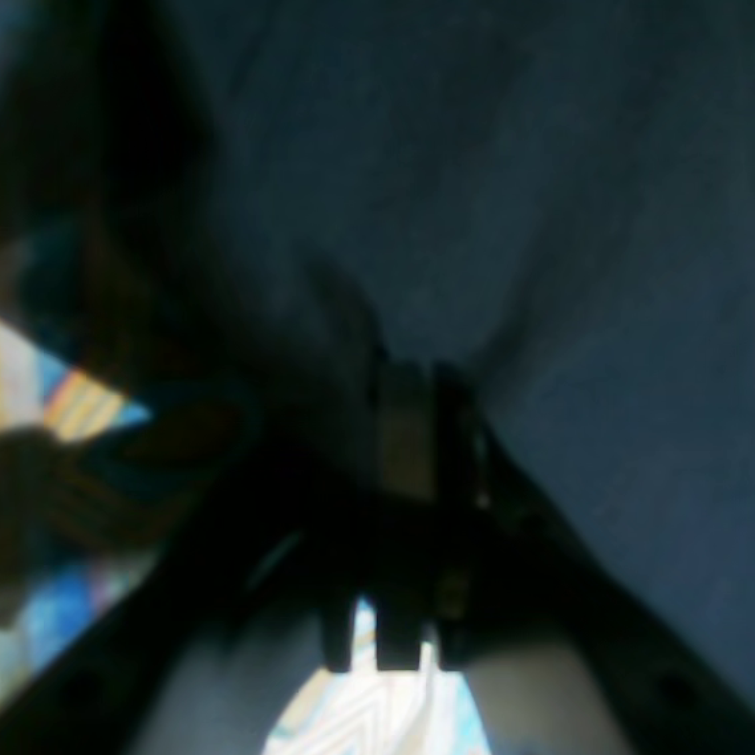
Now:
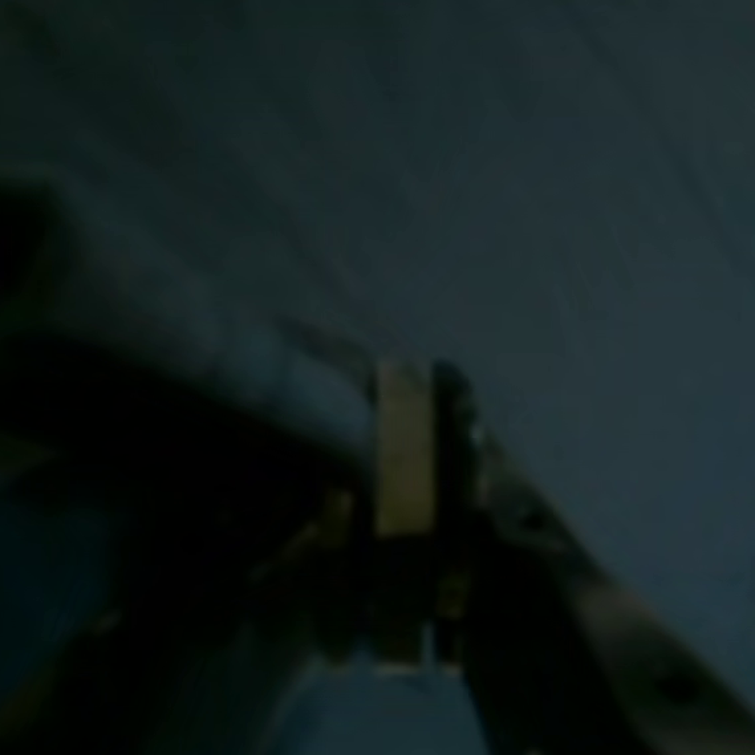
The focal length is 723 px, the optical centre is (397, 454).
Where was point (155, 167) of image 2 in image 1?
out of view
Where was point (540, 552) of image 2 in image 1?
on the gripper
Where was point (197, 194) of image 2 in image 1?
out of view
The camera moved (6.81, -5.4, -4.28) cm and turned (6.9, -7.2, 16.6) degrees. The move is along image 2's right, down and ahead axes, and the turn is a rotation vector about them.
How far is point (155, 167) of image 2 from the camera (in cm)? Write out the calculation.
Match in image 1: out of view, so can't triangulate
Depth ≈ 15.6 cm
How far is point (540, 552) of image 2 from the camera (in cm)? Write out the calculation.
Match in image 1: it moves with the camera, so can't triangulate
Depth ≈ 8.2 cm
